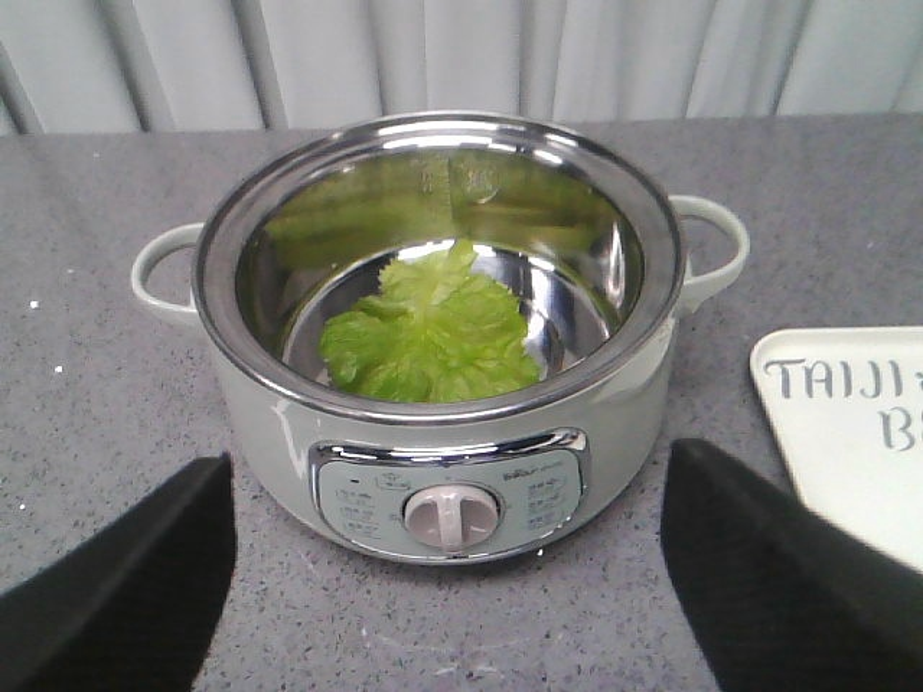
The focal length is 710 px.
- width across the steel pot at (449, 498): 24.8 centimeters
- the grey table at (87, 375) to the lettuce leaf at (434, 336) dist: 25.0 centimeters
